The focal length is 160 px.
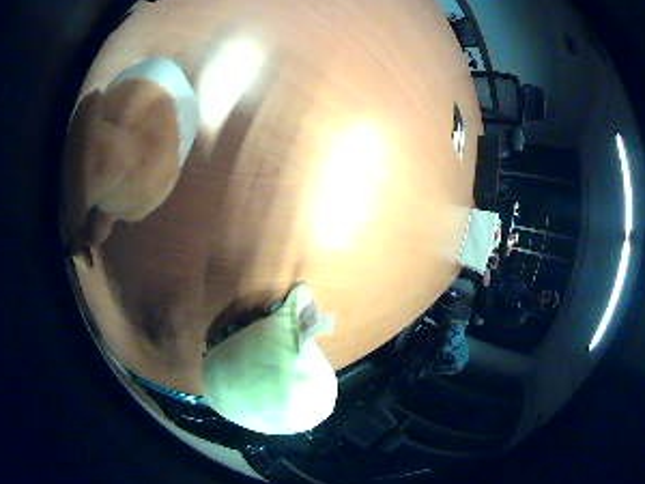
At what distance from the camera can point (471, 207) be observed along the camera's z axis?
2.246ft

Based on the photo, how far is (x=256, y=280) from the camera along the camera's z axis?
0.153m

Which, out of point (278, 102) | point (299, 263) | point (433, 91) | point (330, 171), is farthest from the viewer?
point (433, 91)

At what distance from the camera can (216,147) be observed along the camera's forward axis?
9.4 cm

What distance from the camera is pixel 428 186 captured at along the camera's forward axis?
0.924ft

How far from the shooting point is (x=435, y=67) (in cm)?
17.3

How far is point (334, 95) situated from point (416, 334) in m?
2.226

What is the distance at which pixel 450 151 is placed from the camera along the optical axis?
313 mm

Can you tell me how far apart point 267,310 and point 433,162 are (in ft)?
1.313

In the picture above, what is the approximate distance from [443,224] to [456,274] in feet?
2.506

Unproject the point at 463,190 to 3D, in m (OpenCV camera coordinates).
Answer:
(0.584, -0.184, 0.480)

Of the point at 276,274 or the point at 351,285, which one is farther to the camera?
the point at 351,285

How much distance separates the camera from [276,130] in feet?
0.361

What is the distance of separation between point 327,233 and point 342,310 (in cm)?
13.6

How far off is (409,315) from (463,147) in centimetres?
64.6

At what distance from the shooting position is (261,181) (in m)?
0.123

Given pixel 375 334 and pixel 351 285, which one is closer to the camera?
pixel 351 285

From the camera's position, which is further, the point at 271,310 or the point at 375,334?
the point at 375,334

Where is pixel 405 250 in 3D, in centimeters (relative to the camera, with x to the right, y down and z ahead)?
(16.3, 2.3, 29.7)

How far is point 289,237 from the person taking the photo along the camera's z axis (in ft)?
0.509

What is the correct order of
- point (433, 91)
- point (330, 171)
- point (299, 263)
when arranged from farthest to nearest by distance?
1. point (433, 91)
2. point (299, 263)
3. point (330, 171)

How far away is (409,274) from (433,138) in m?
0.319

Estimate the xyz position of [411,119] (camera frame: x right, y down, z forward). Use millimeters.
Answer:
(147, -201, 187)
